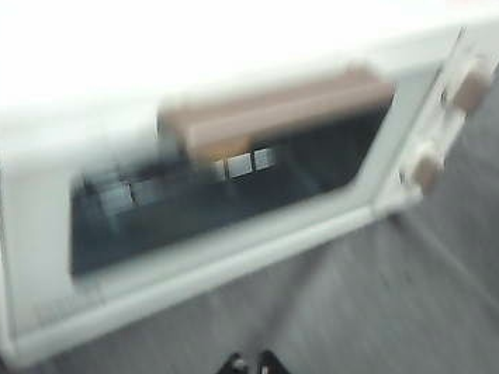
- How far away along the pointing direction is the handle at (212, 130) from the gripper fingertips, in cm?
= 17.6
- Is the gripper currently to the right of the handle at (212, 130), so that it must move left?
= yes
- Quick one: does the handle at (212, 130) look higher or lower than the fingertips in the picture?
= higher
